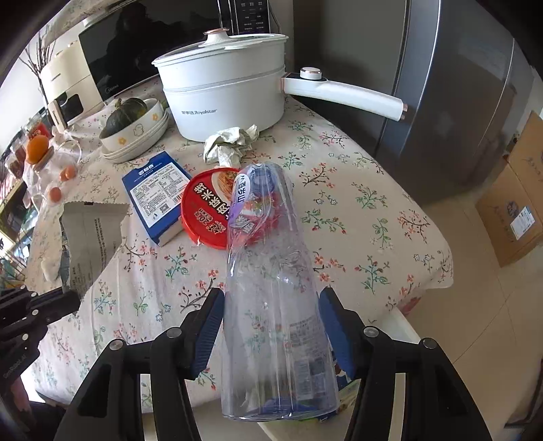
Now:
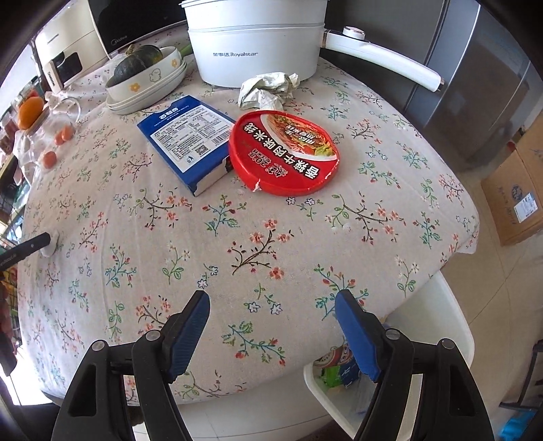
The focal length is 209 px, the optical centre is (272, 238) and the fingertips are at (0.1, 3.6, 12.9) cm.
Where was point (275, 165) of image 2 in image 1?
[215, 222]
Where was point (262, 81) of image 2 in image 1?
[220, 138]
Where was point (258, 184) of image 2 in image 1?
[199, 240]
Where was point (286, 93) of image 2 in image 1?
[245, 146]
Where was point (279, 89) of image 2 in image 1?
[237, 143]
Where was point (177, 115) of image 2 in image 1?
[152, 172]
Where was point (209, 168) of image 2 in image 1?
[168, 224]
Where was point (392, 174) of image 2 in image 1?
[339, 219]
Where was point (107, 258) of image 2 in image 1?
[96, 290]
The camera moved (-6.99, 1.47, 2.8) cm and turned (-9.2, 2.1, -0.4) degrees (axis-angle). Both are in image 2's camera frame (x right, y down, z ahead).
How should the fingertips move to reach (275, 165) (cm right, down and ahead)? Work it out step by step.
Match in image 1: (215, 222)
Lens distortion: small
Corrected for the turn = (215, 222) rotated by (9.2, -2.1, 0.4) degrees = (205, 187)
Parallax in x = 205 - 275 = -70 px
Pixels from centre = 205 - 272 = -67 px
Depth = (focal length · move right - pixels from centre · move ahead) / parallax = (209 · (-6.99) - (-67) · 2.8) / (-70) = (-1460.91 - (-187.6)) / (-70) = -1273.31 / (-70) = 18.2 cm
Right of the camera ≈ 0.2 cm
Down from the camera ≈ -6.7 cm
From the fingertips = (right, down, depth) - fingertips = (0.2, -6.7, 18.2) - (0.1, 3.6, 12.9) = (0.1, -10.3, 5.3) cm
Between the fingers? no
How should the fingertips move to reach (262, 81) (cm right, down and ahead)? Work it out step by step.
Match in image 1: (220, 138)
Lens distortion: too large to triangulate
Depth by eye ≈ 21.4 cm
Right of the camera ≈ -1.4 cm
Down from the camera ≈ -20.3 cm
From the fingertips = (right, down, depth) - fingertips = (-1.4, -20.3, 21.4) - (0.1, 3.6, 12.9) = (-1.5, -23.9, 8.5) cm
Between the fingers? no
